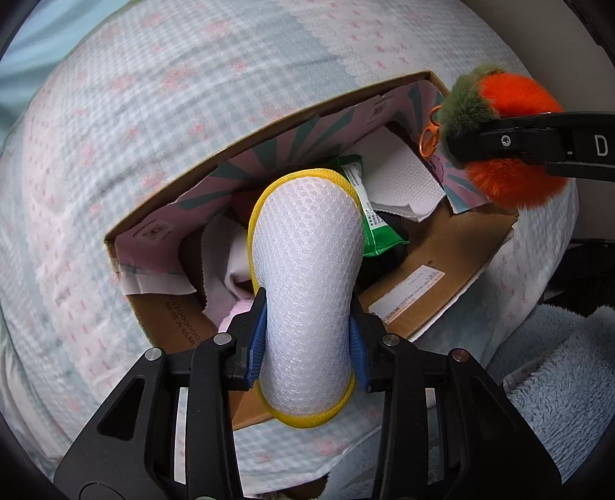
Tell me the distance from the viewpoint to the open cardboard box located at (442, 246). (in meters)
0.204

Tell me the distance from the viewpoint to pixel (437, 229). (in meters)
0.237

Tell me the distance from the viewpoint to pixel (205, 356). (in meters)
0.062

